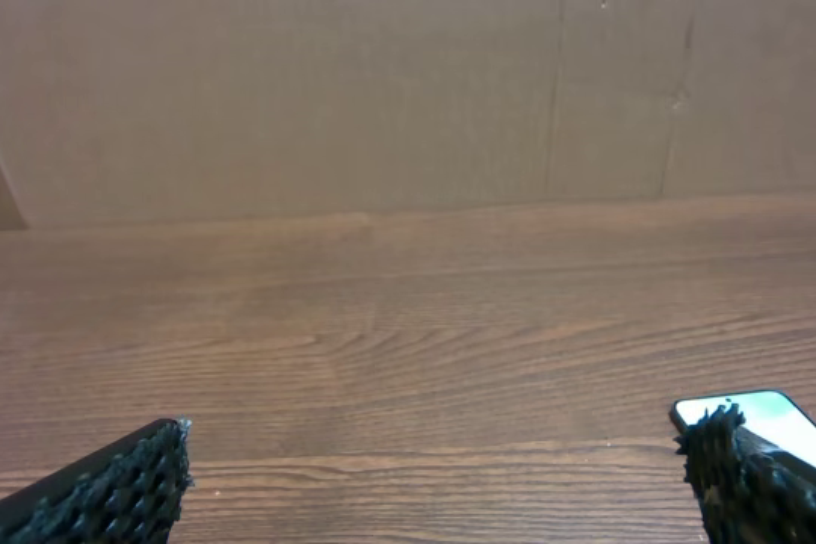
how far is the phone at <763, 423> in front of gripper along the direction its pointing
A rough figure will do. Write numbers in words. One hundred fifty-two millimetres
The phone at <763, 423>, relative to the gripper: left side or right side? Right
